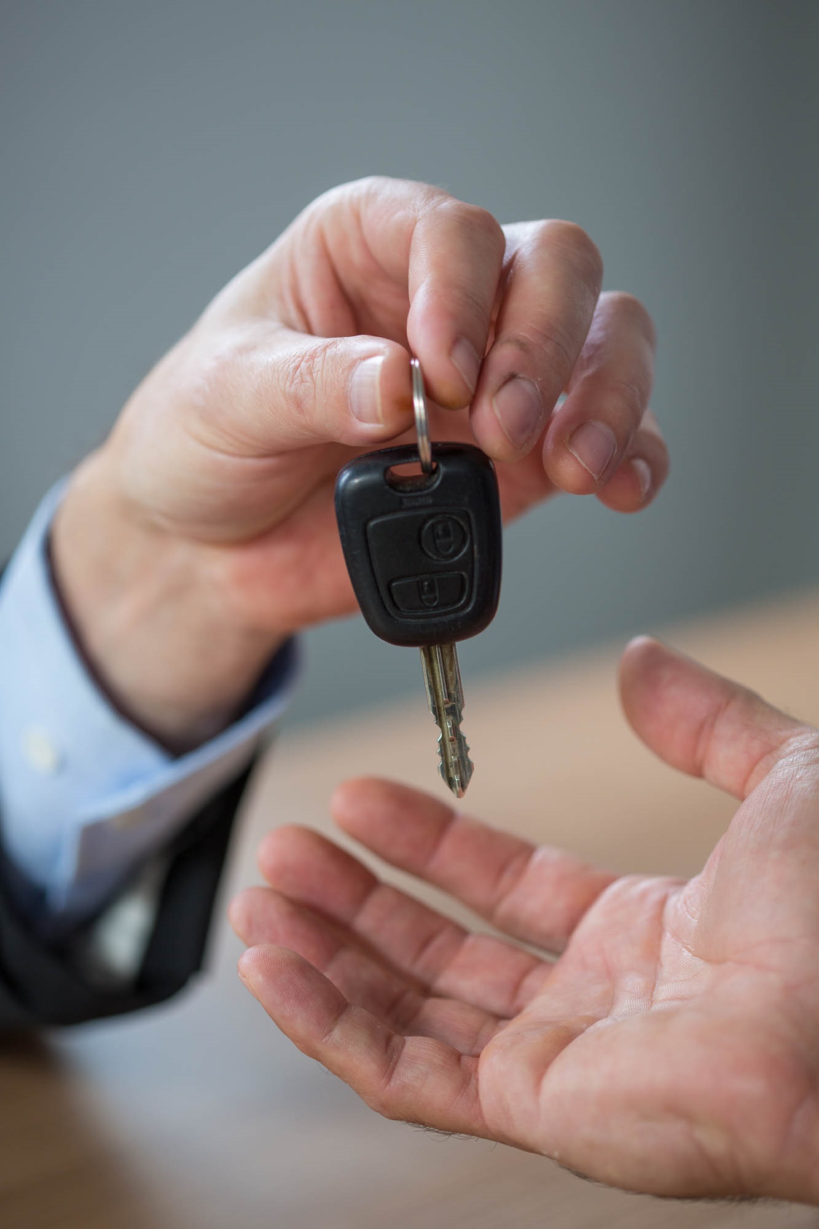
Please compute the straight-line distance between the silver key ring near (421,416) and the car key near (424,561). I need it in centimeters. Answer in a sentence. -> In the real scene, the silver key ring near (421,416) and the car key near (424,561) are separated by 2.9 cm, point to point.
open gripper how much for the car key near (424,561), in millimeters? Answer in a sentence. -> The physical width of the car key near (424,561) comes out to 30 mm.
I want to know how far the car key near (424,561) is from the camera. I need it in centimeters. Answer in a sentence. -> In this image, the depth of the car key near (424,561) is roughly 30.7 cm.
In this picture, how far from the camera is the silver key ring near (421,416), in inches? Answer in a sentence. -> The estimated depth of the silver key ring near (421,416) from the camera is 11.8 in.
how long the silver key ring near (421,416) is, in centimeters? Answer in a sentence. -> The object referred to as the silver key ring near (421,416) is roughly 2.2 cm long.
